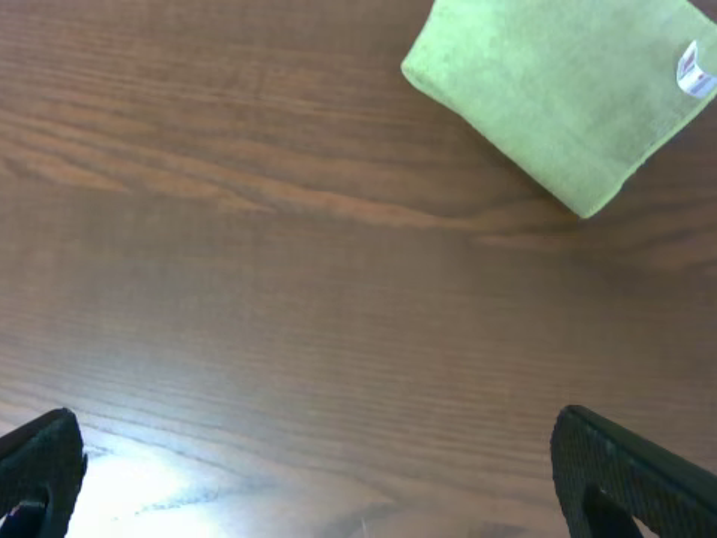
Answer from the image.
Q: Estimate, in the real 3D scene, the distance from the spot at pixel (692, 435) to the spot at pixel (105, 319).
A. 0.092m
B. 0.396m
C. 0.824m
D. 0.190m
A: B. 0.396m
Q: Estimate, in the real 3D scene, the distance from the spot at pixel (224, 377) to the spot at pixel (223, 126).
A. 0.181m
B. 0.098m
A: A. 0.181m
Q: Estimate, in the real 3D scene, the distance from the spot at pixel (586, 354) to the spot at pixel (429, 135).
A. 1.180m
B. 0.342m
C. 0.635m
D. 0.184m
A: D. 0.184m
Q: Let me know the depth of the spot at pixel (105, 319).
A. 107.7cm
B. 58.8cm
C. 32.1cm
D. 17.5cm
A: C. 32.1cm
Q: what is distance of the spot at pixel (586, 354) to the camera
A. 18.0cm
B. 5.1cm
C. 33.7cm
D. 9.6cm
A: C. 33.7cm
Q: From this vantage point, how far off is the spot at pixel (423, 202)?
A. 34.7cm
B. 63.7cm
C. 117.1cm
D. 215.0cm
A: A. 34.7cm
